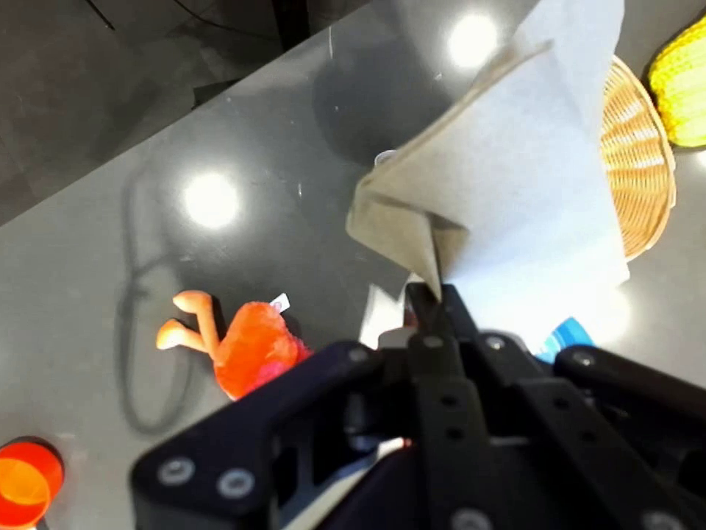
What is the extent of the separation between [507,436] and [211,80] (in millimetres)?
1563

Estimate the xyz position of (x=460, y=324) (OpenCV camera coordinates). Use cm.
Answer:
(2.8, 1.5, 14.0)

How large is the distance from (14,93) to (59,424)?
4.379 feet

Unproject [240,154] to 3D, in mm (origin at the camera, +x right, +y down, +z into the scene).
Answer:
(-119, -117, 566)

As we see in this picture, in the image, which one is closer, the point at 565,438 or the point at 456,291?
the point at 565,438

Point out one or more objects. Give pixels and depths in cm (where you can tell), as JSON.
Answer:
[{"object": "folded paper napkin", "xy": [507, 184], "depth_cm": 14.9}, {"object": "orange plush toy", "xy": [254, 352], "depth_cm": 47.8}, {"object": "wicker basket", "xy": [635, 162], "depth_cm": 54.7}, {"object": "red cup", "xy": [18, 481], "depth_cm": 52.0}, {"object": "blue bowl", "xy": [565, 337]}]

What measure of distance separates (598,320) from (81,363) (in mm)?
538

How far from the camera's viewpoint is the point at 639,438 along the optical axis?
11.0 centimetres

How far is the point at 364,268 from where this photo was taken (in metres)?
0.559

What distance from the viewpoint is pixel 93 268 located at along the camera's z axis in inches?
21.89

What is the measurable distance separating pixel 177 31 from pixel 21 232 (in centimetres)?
116.1

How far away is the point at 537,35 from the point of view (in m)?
0.139

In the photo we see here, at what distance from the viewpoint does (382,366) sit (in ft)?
0.406

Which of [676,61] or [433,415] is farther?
[676,61]

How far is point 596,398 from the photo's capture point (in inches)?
4.53

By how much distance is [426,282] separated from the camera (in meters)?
0.160

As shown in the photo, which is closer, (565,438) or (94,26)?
(565,438)

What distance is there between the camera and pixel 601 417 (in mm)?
95
